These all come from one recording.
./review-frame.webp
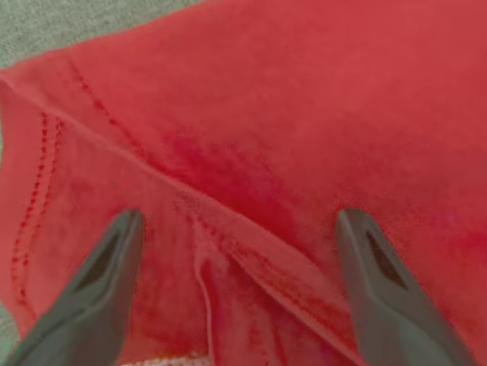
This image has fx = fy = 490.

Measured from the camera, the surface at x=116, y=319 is eighty-five millimetres away.
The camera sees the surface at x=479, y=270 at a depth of one hundred four millimetres.
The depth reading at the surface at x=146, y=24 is one hundred twenty-nine millimetres.
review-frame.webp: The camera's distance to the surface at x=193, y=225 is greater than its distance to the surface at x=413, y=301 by thirty-four millimetres.
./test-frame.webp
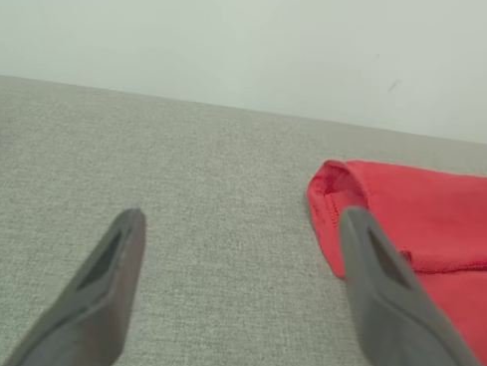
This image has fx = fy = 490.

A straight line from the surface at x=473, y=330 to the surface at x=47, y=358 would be one hundred eighty-seven millimetres long.
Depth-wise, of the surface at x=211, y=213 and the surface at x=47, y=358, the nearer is the surface at x=47, y=358.
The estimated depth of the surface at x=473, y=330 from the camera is two hundred millimetres.
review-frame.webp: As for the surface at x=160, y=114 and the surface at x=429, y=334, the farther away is the surface at x=160, y=114.
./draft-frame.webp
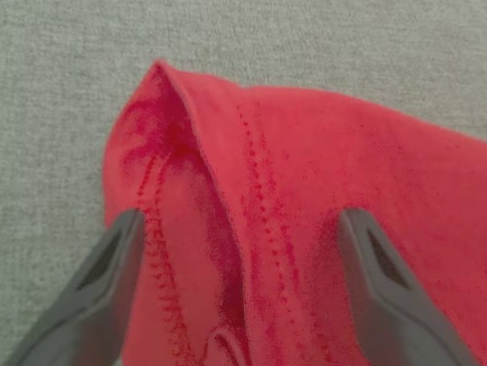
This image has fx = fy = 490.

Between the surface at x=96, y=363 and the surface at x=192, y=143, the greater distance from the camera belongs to the surface at x=192, y=143.
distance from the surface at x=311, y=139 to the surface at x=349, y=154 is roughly ten millimetres
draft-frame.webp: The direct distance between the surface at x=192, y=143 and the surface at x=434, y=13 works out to one hundred thirty-eight millimetres.
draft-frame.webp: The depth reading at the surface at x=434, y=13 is two hundred three millimetres.
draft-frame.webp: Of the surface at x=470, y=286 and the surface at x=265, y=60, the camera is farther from the surface at x=265, y=60.
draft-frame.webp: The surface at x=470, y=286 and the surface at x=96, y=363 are eighty-three millimetres apart.
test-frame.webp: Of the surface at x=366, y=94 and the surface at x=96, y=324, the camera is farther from the surface at x=366, y=94.
